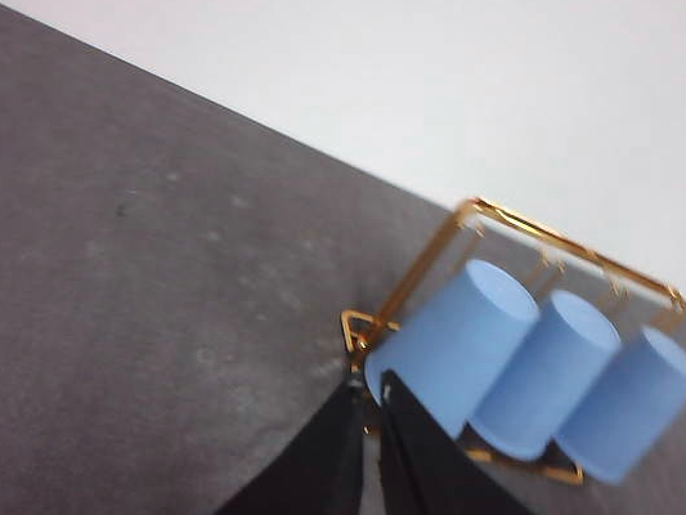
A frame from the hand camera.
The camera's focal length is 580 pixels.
> how far is it the spot at [403, 135] to the spot at [579, 314]
(in centimeters) Tell me briefly.
A string stretched from the spot at [403, 135] to the spot at [579, 314] would measure 42.7cm.
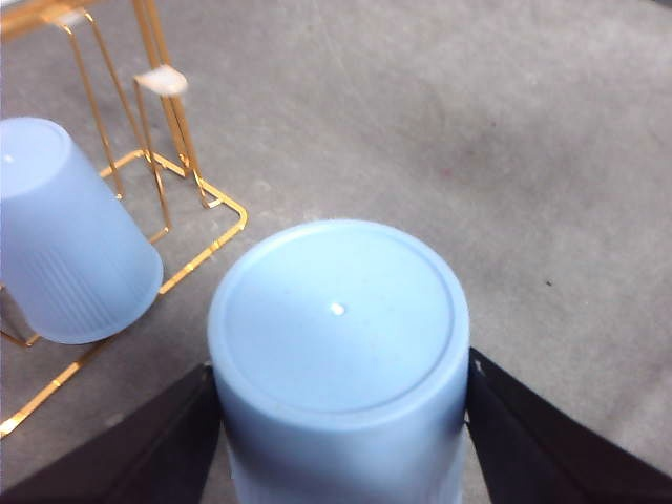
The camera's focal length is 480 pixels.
> how far is it the spot at [605, 111] to the spot at [580, 248]
(in centimeters) Tell me briefly.
A string stretched from the spot at [605, 111] to the spot at [580, 248] would measure 19.5cm.
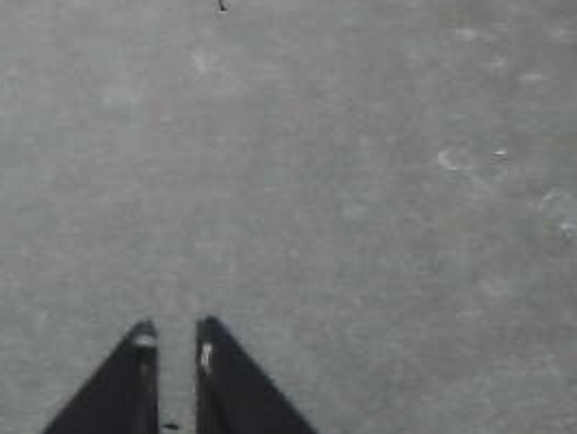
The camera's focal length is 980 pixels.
> how far is it the spot at [194, 343] to the spot at [575, 100]
(in centimeters) Tell me briefly.
A string stretched from the spot at [194, 343] to the spot at [575, 100] would measure 19.1cm.
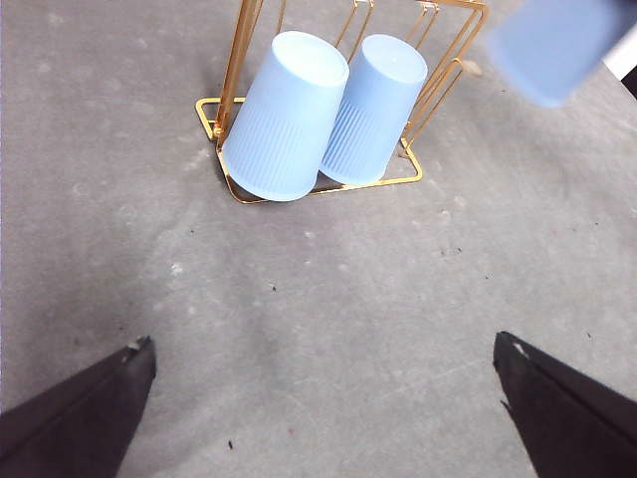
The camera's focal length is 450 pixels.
> how far is it the spot at [504, 192] to the spot at [164, 213]
(in centimeters) Tell me briefly.
A string stretched from the spot at [504, 192] to the spot at [164, 213] would measure 40.3cm.
